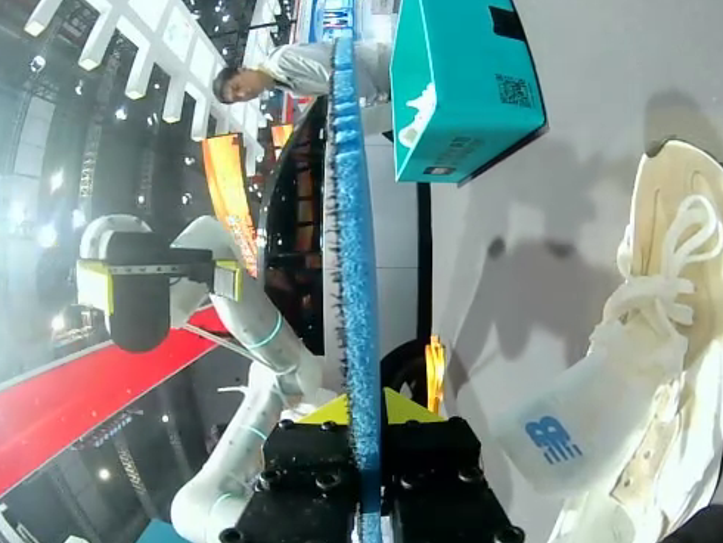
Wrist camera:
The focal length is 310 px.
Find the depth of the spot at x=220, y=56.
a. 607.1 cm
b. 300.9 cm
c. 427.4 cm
a
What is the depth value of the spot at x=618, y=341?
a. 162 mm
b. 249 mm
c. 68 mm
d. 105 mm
d
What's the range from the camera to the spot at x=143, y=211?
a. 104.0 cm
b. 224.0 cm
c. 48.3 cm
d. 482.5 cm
d
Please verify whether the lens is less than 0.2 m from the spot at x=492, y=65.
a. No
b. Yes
a
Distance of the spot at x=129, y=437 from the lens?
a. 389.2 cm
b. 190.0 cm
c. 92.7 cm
a
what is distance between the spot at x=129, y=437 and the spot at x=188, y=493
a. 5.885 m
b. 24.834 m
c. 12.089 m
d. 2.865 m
a
